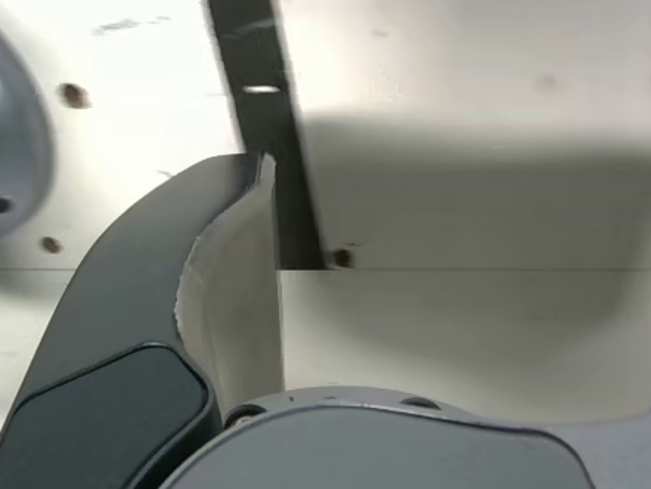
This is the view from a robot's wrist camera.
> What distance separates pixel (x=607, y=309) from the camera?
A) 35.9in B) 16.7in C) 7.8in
C) 7.8in
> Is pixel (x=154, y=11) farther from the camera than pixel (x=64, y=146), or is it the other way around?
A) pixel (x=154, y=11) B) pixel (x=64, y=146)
B) pixel (x=64, y=146)
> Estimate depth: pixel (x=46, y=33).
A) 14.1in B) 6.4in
B) 6.4in
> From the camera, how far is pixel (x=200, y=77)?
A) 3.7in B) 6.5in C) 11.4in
B) 6.5in
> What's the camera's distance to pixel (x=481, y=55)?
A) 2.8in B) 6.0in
B) 6.0in
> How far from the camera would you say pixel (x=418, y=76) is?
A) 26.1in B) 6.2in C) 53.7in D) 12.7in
B) 6.2in
